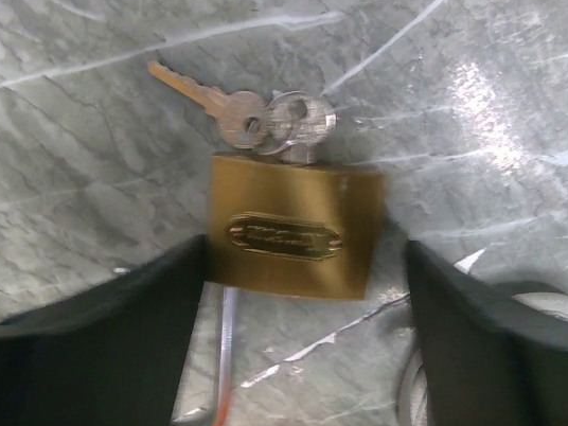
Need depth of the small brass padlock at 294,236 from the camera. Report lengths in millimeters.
136

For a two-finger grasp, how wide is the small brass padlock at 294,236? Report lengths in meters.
0.055

